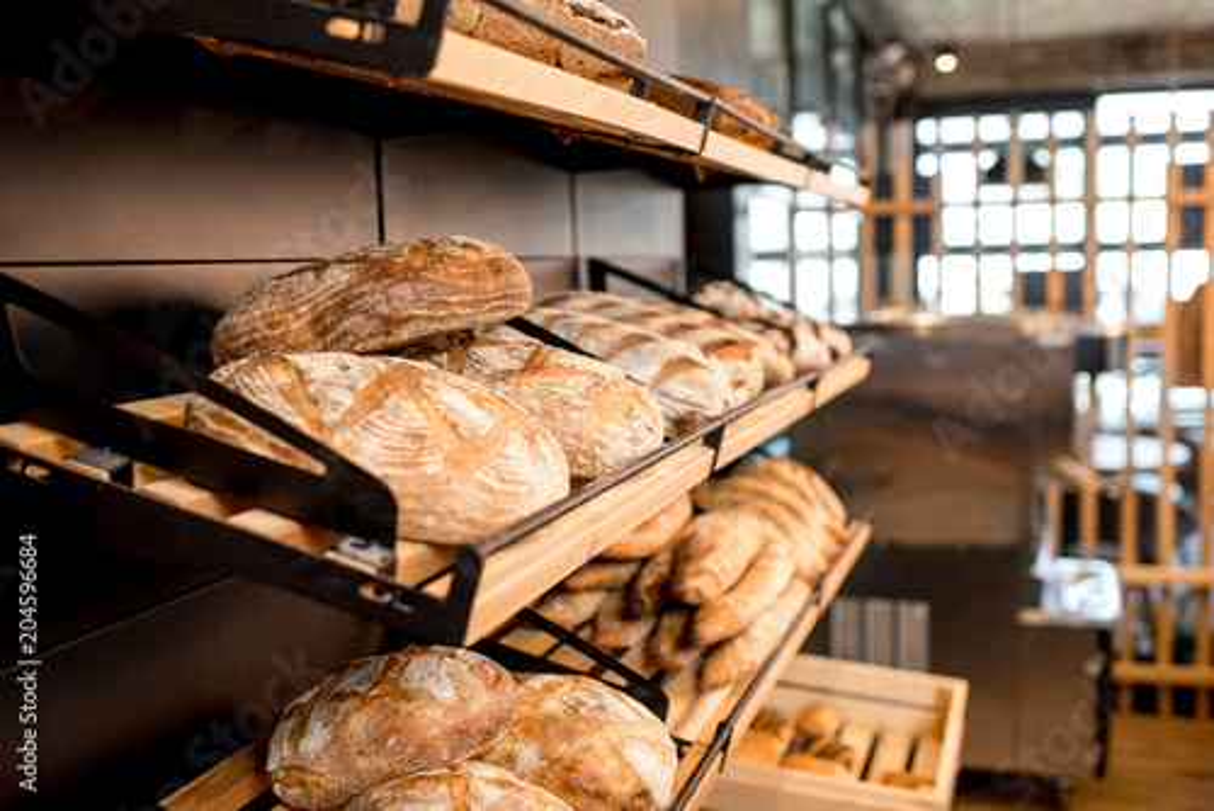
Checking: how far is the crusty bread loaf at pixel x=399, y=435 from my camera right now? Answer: 116.1 cm
